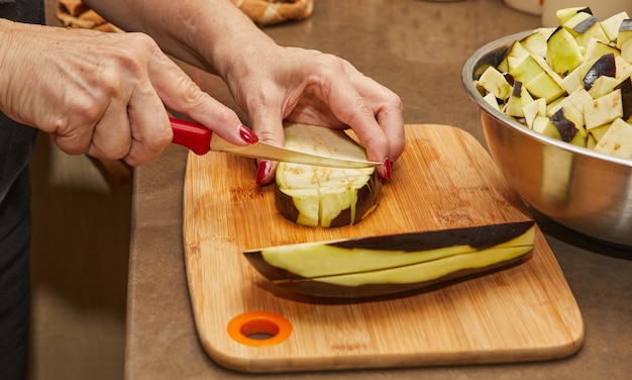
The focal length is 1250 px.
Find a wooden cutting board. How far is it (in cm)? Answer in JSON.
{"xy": [384, 324], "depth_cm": 69.7}
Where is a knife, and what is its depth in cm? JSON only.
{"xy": [256, 150], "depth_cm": 79.0}
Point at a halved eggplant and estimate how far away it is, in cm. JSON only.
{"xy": [392, 260], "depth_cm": 69.5}
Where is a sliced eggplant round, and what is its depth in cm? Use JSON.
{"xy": [325, 182], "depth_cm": 79.5}
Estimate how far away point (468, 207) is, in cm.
80.2
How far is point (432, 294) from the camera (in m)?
0.719
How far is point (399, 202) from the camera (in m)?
0.808
